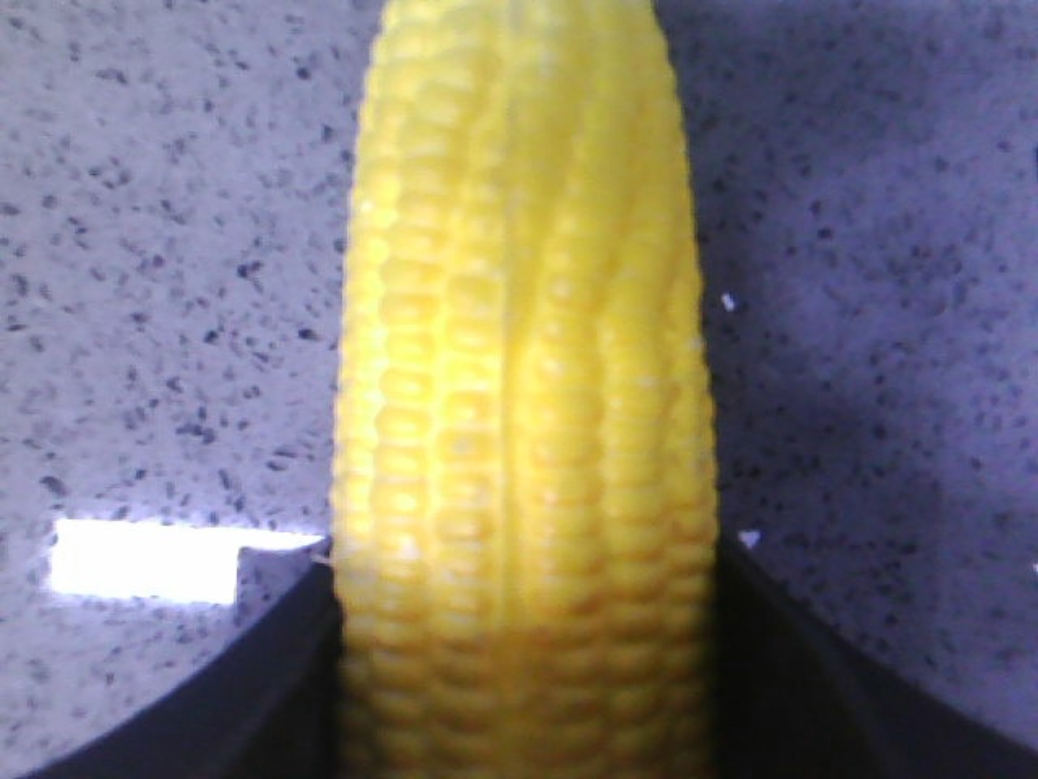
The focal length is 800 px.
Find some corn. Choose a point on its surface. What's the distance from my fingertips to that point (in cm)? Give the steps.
Where the fingertips would meet: at (534, 589), depth ≈ 11.7 cm
Corn: at (524, 502), depth ≈ 8.5 cm
Ahead = object depth − fingertip depth = 8.5 − 11.7 = -3.2 cm
Right of the fingertips ≈ -0.2 cm
Down from the fingertips ≈ -1.8 cm
Distance = √(ahead² + right² + down²) = √((-3.2)² + (-0.2)² + (-1.8)²) = 3.7 cm
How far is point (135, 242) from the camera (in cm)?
13.3
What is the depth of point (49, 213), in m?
0.133
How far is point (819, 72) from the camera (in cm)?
13.0
